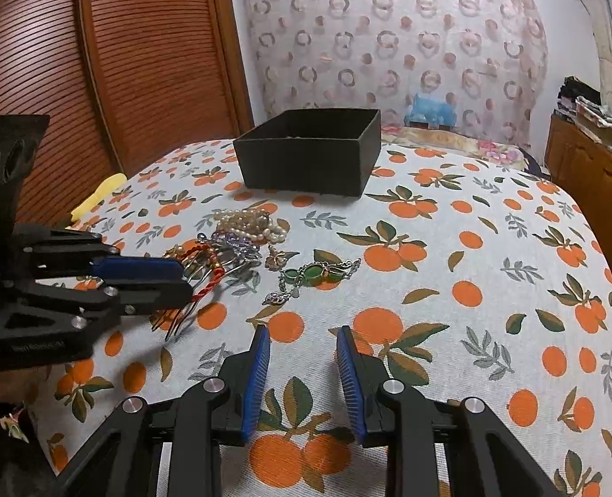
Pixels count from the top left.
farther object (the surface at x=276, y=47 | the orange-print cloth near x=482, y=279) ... the surface at x=276, y=47
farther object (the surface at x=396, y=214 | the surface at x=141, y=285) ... the surface at x=396, y=214
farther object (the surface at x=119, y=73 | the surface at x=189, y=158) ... the surface at x=119, y=73
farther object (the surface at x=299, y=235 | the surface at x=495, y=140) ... the surface at x=495, y=140
